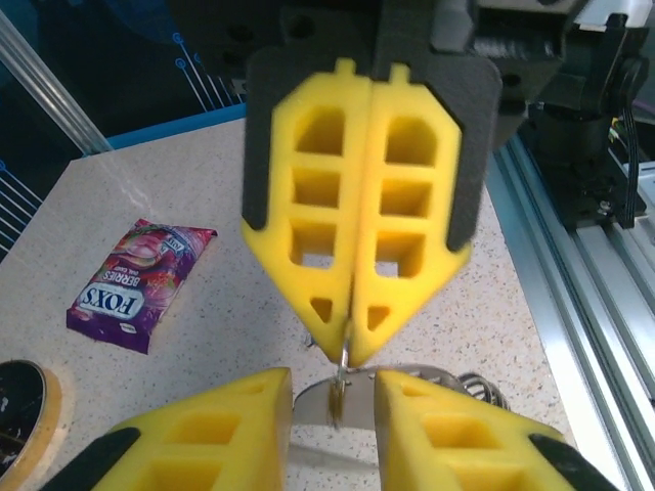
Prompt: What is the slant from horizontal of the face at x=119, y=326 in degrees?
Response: Roughly 41°.

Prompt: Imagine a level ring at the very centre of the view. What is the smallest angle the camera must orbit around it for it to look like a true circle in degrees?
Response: Roughly 43°.

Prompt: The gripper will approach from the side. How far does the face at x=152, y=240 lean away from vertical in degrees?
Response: Roughly 85°.

